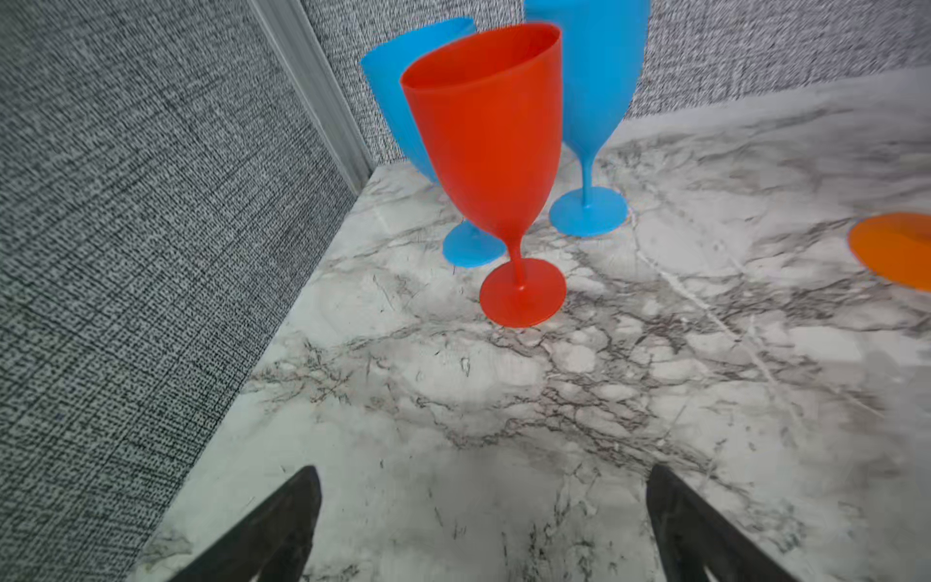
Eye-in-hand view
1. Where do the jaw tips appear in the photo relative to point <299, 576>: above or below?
above
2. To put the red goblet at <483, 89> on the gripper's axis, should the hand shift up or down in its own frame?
up
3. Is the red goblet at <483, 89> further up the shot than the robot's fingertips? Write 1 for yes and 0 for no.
1
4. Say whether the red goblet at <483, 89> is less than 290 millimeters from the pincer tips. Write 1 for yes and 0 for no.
1
